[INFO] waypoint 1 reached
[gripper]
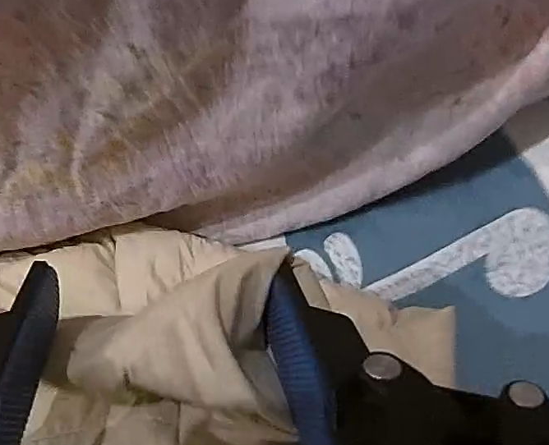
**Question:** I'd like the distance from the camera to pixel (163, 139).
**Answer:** Judging by eye, pixel (163, 139) is 162 mm from the camera.

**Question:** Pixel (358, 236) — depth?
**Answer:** The depth of pixel (358, 236) is 199 mm.

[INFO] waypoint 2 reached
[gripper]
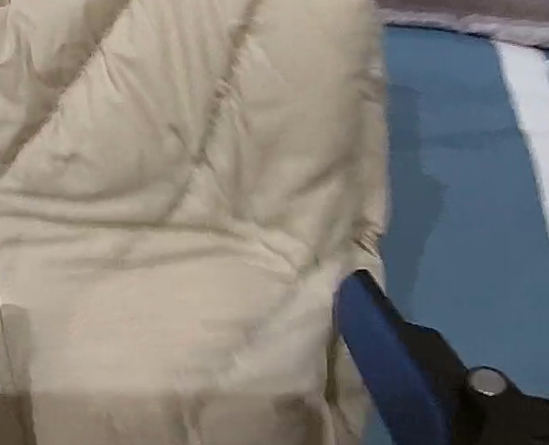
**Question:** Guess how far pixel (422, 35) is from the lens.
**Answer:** The camera depth at pixel (422, 35) is 251 mm.

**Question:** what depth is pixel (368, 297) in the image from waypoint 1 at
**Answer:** Pixel (368, 297) in the image from waypoint 1 sits 176 mm from the camera.

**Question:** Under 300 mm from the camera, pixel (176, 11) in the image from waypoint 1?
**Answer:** Yes

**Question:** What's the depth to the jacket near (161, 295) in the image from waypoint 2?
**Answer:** The jacket near (161, 295) in the image from waypoint 2 lies at roughly 120 mm from the camera.

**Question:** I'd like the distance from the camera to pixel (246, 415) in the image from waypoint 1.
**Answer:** Pixel (246, 415) in the image from waypoint 1 has a depth from the camera of 120 mm.

